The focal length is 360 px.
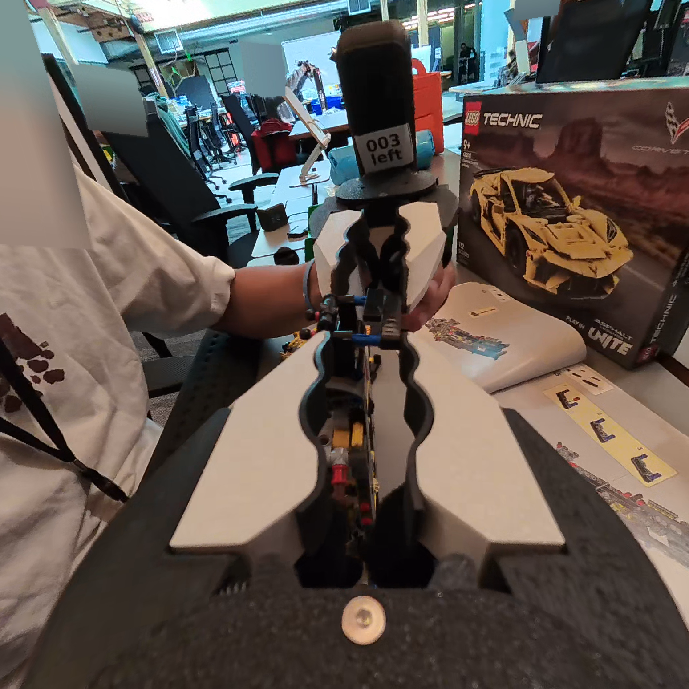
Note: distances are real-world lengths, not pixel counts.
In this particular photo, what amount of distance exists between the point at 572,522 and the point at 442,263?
0.22 metres

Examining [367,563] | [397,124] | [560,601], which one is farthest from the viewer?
[367,563]

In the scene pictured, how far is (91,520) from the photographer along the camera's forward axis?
1.167ft

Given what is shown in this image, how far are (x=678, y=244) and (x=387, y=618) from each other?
42.2 cm

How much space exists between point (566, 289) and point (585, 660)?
499 mm

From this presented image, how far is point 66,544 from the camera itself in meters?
0.33

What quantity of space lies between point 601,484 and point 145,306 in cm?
53.0

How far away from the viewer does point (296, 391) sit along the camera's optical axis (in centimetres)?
10.1

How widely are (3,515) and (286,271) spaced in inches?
14.20

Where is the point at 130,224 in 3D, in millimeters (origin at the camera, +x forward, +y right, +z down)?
(446, -243, -135)

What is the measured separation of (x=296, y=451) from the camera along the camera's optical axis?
81mm

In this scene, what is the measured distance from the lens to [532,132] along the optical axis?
446 millimetres

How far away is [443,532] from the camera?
6.4cm

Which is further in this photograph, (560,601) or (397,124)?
(397,124)

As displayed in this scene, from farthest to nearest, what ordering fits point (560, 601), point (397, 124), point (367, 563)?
point (367, 563) > point (397, 124) > point (560, 601)

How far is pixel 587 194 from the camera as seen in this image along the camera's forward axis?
0.39 meters

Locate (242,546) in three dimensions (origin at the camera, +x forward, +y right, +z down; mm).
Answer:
(61, -17, 36)

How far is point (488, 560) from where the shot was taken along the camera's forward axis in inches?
2.28

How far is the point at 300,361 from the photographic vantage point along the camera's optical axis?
115 millimetres

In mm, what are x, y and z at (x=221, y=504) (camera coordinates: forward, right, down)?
(69, -24, 32)

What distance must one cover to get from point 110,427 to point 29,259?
178 mm

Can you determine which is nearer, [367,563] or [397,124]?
[397,124]
